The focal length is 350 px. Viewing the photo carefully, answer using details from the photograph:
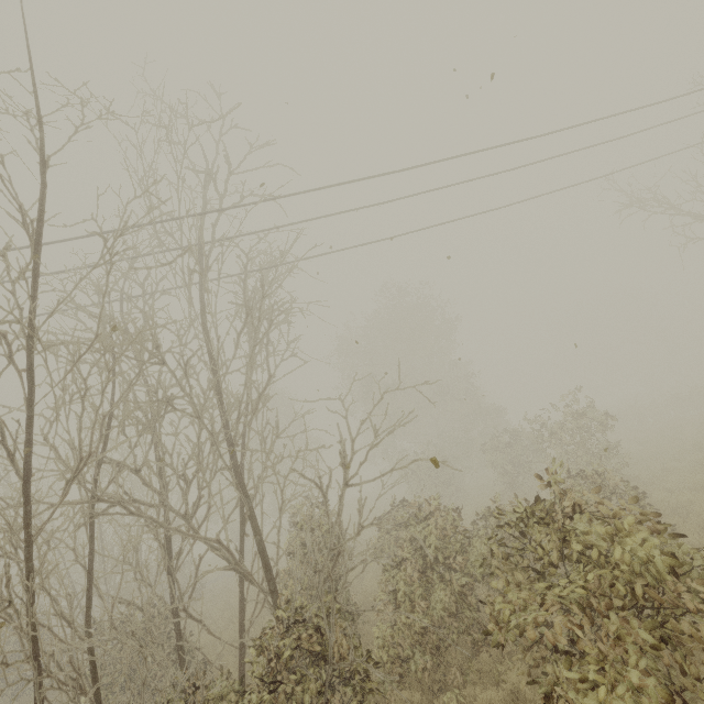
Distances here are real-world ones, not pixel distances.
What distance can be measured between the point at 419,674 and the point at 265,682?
2.87 m

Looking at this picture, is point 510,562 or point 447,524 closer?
point 510,562

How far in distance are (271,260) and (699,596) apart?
1126 cm

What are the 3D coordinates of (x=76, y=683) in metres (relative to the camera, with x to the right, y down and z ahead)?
(-3.42, 4.11, 4.36)

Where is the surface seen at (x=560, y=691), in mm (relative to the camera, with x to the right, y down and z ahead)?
(2155, 3508, 3639)

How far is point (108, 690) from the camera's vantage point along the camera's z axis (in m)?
8.52

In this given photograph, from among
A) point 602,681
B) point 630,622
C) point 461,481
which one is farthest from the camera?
point 461,481

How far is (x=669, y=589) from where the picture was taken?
3.97 m

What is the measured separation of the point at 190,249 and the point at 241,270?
19.3 ft

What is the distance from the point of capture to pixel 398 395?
2848 cm

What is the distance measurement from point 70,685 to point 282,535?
108 feet

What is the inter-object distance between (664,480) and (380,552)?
415 inches

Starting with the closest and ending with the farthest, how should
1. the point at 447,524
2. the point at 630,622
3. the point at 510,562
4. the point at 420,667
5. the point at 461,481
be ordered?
the point at 630,622
the point at 510,562
the point at 420,667
the point at 447,524
the point at 461,481

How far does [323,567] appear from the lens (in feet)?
20.2

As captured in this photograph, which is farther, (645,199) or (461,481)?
(461,481)

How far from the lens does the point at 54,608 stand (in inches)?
163

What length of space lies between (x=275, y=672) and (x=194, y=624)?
1294cm

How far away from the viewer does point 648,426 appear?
24.2m

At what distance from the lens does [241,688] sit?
5.52m

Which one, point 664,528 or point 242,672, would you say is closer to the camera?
point 664,528

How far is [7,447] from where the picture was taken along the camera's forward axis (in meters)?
3.87
